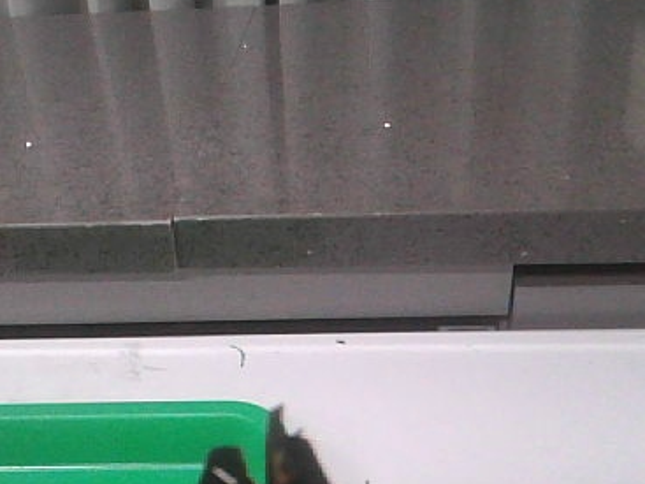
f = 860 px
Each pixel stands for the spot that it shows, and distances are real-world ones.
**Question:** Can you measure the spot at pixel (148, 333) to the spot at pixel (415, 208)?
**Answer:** 21.1 centimetres.

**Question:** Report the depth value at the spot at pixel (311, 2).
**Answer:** 114.9 centimetres.

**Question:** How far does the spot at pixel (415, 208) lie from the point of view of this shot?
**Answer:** 56.4 centimetres.

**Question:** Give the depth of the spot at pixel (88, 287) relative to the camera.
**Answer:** 59.7 centimetres.

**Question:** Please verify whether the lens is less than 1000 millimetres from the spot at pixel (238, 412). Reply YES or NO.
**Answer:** YES.

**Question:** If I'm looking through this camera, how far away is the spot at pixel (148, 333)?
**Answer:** 61.6 centimetres.

